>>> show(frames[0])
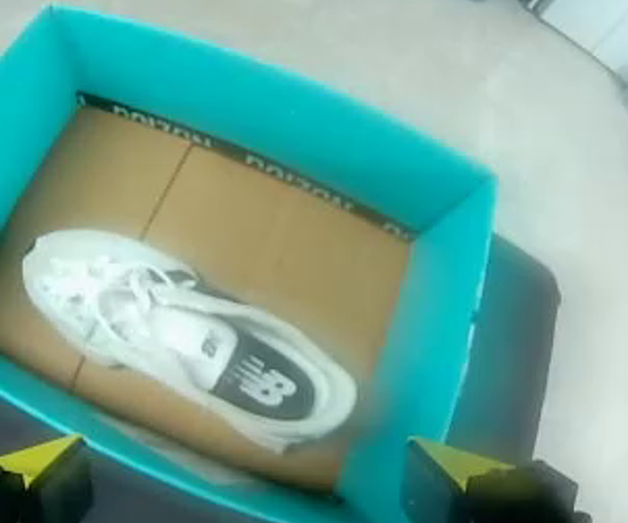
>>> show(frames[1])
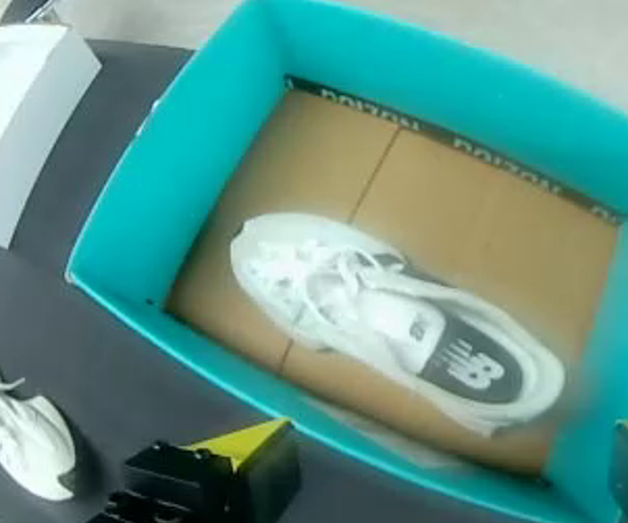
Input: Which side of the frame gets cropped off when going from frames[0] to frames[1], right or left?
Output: right
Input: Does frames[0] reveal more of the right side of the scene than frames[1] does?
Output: yes
